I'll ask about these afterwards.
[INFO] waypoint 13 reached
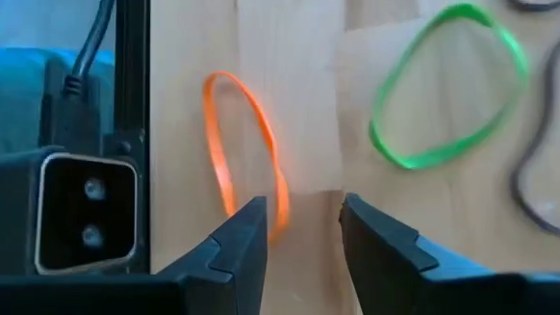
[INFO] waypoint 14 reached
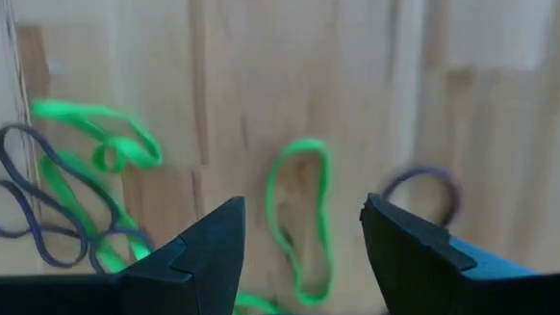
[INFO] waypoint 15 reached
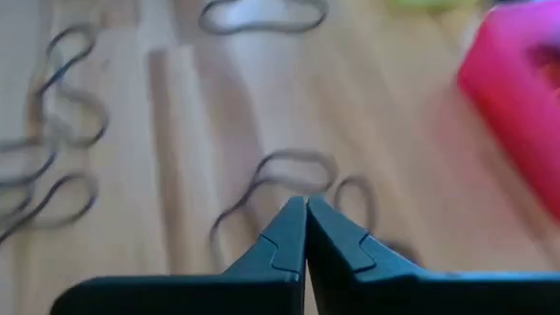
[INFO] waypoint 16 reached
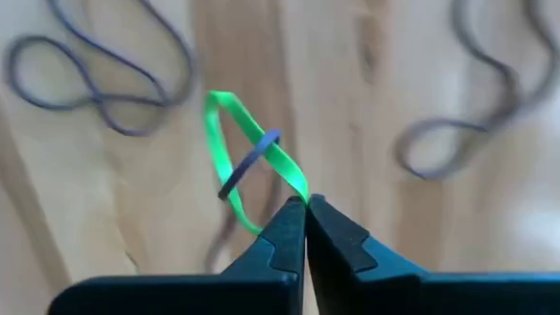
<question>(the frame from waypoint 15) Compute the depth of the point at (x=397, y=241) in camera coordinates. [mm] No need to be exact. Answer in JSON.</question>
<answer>{"value_mm": 229}</answer>
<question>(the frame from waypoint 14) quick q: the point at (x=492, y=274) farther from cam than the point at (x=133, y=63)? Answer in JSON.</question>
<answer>{"value": false}</answer>
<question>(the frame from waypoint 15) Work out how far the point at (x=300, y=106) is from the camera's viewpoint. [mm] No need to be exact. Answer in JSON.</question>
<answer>{"value_mm": 282}</answer>
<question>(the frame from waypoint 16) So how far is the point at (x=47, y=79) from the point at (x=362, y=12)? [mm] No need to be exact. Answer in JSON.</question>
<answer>{"value_mm": 142}</answer>
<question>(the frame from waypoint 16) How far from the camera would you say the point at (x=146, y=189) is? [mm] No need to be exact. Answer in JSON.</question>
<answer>{"value_mm": 157}</answer>
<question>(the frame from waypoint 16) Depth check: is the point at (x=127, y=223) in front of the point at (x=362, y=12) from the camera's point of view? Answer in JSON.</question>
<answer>{"value": false}</answer>
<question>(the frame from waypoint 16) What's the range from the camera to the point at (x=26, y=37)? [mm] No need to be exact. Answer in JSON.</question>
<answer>{"value_mm": 127}</answer>
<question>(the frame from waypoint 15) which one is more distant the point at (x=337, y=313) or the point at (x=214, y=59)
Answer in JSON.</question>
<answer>{"value": "point at (x=214, y=59)"}</answer>
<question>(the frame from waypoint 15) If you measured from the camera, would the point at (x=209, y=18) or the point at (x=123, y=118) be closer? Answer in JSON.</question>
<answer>{"value": "point at (x=123, y=118)"}</answer>
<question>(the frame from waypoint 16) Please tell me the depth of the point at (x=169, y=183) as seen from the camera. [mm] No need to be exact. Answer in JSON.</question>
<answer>{"value_mm": 158}</answer>
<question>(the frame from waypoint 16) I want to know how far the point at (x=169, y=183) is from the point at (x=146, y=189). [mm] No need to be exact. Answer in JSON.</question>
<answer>{"value_mm": 12}</answer>
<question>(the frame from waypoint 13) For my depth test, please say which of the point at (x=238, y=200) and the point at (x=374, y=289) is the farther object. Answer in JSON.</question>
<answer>{"value": "point at (x=238, y=200)"}</answer>
